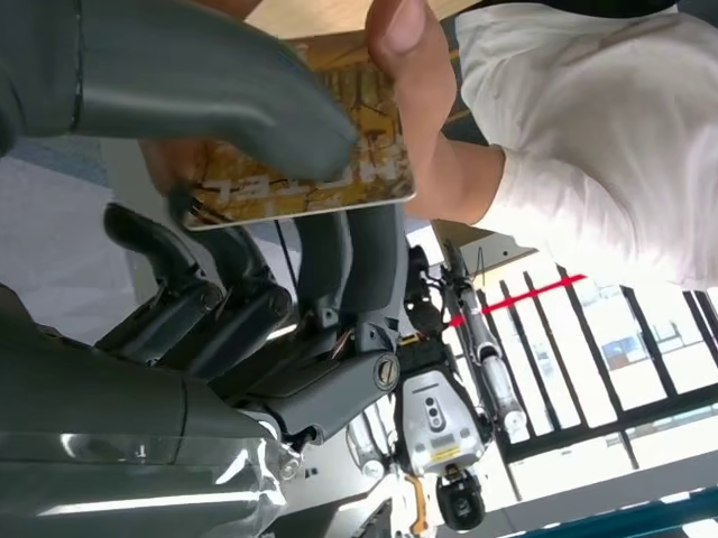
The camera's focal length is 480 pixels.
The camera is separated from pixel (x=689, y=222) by 21.0 inches.
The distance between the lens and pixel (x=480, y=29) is 25.4 inches.
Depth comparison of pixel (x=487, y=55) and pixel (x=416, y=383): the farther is pixel (x=416, y=383).
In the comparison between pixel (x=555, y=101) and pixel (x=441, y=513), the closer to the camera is pixel (x=555, y=101).
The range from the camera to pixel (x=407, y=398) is 72.6 inches.
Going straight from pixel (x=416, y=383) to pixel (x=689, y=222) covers 55.3 inches.
